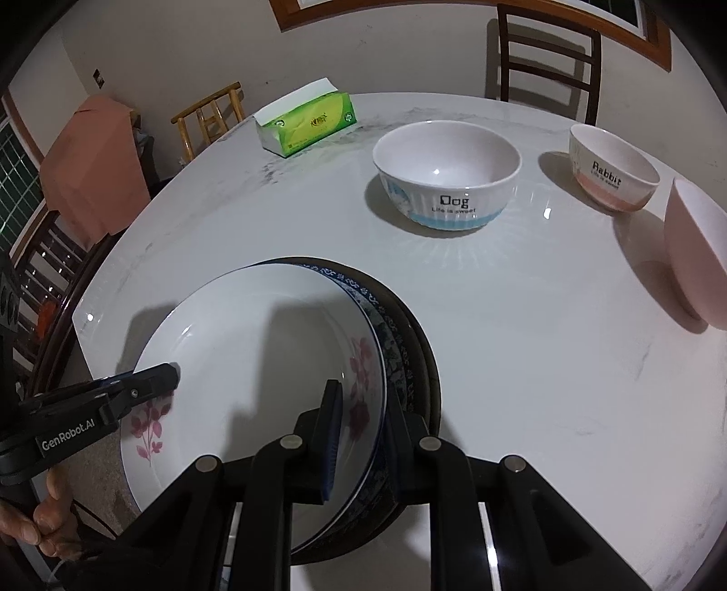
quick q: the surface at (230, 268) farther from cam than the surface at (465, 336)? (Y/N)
Y
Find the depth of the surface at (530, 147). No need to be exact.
Around 10 inches
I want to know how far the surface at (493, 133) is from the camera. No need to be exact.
Around 7 inches
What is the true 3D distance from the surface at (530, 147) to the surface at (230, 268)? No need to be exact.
Around 15 inches
